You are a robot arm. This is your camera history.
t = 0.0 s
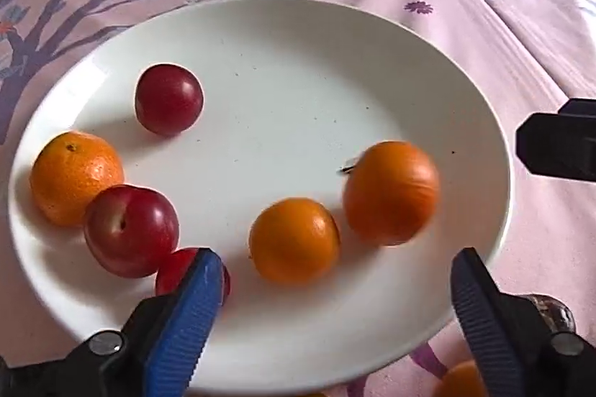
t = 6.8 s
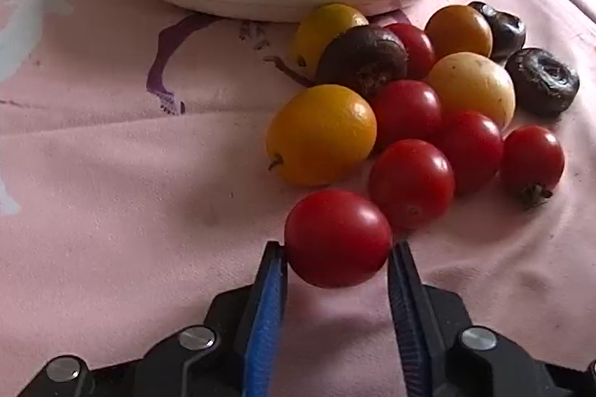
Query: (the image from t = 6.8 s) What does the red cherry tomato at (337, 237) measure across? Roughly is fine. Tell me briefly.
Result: Something like 3 cm.
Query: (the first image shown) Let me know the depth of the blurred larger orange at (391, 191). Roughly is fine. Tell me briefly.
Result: The depth is 18 cm.
